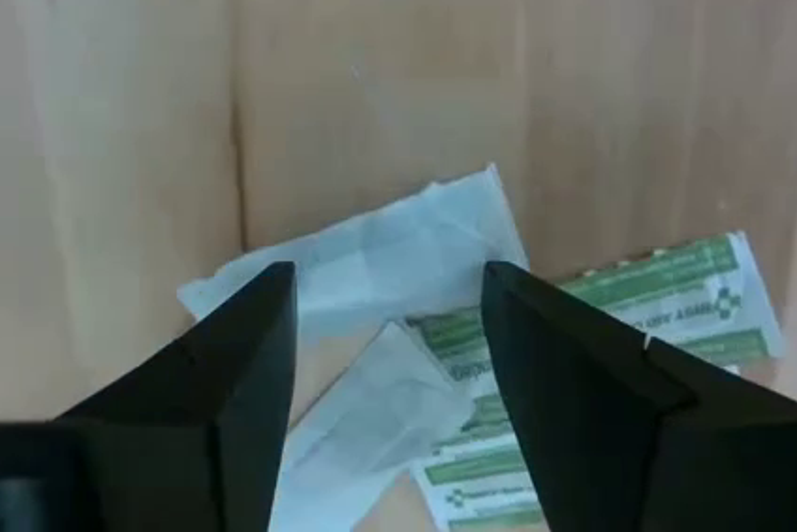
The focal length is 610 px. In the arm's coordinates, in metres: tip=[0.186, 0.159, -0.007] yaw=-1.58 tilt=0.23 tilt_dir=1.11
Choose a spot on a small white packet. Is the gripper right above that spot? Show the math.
Small white packet: pixel (390, 266)
Spot straight below the gripper: (407, 295)
Offset right in the image ~ -0.003 m
Offset up in the image ~ 0.005 m
Image right, in the arm's axes = (cos(yaw), sin(yaw)) = (cos(-1.58), sin(-1.58)) = (-0.009, -1.000)
Image up, in the arm's axes = (-sin(yaw), cos(yaw)) = (1.000, -0.009)
Move = offset right * image right + offset up * image up = -0.003 * (-0.009, -1.000) + 0.005 * (1.000, -0.009) = (0.005, 0.003) m
Goal = tip + move = (0.186, 0.159) + (0.005, 0.003) = (0.191, 0.162) m
Distance to move = sqrt(0.005**2 + 0.003**2) = 0.006 m
Lined up (within 0.02 m)? 0.006 < 0.02, so yes
